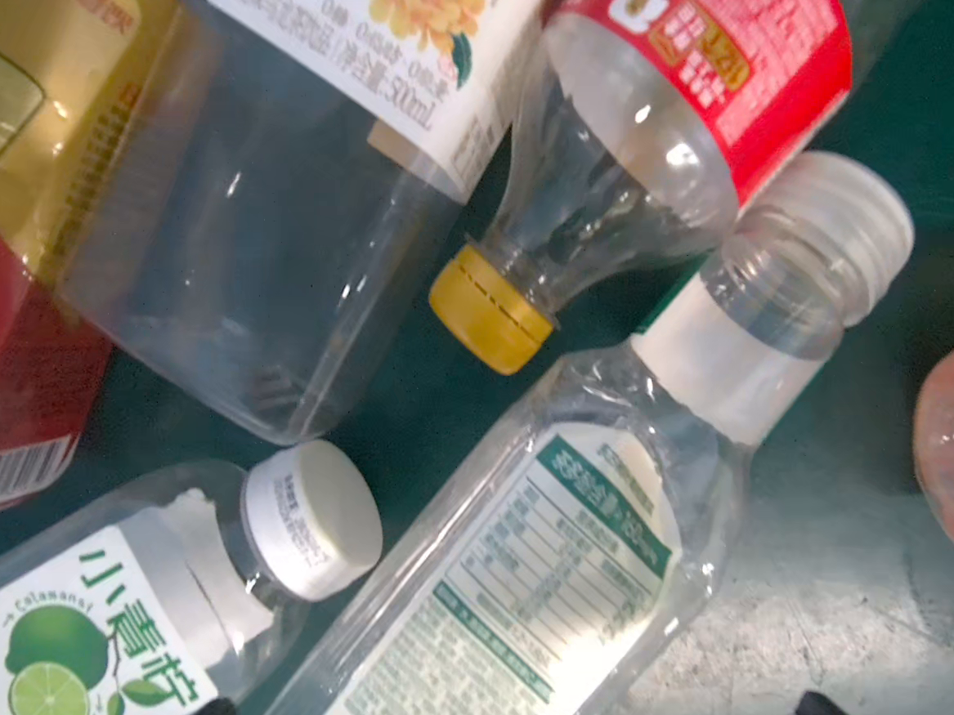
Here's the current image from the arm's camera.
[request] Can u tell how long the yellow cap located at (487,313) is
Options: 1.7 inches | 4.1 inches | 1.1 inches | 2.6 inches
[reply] 1.1 inches
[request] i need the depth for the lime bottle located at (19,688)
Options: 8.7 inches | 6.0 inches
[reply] 6.0 inches
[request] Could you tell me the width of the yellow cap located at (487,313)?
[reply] 0.7 inches
